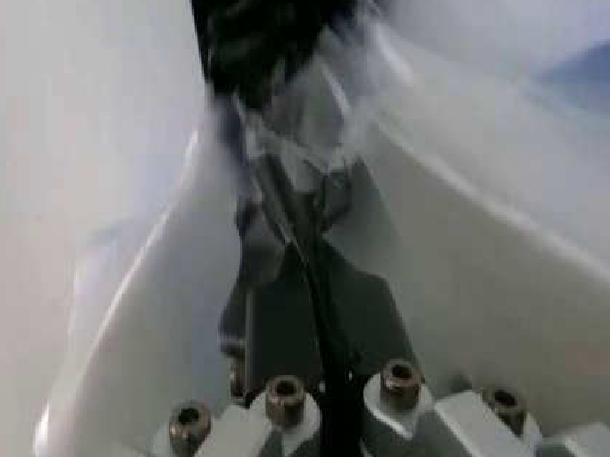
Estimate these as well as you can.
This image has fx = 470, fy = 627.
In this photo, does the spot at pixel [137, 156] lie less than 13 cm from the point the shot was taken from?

nope

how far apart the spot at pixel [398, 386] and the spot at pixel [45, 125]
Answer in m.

Estimated: 0.274 m.

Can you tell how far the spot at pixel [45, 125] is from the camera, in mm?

The depth is 282 mm.

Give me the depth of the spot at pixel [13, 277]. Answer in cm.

32.9 cm, roughly.

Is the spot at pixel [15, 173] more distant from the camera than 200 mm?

yep

